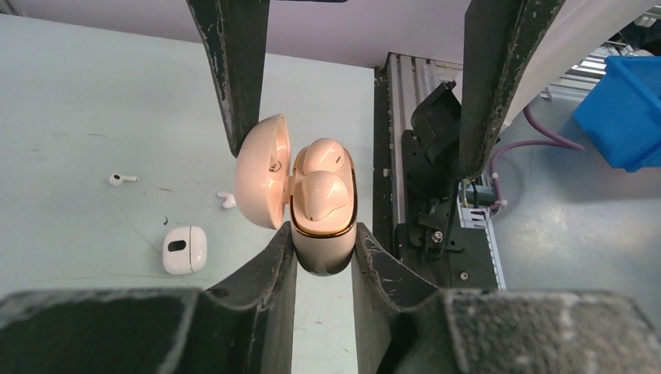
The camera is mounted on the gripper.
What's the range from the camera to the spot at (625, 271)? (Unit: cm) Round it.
43 cm
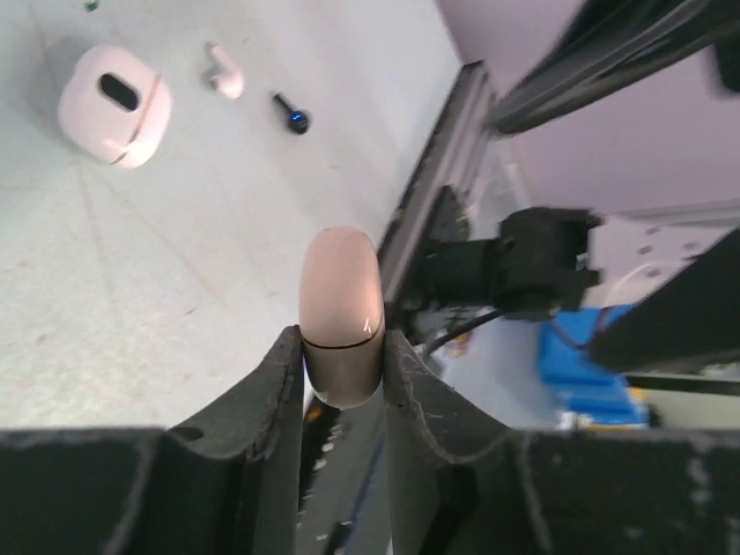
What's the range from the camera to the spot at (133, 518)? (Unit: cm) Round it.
4 cm
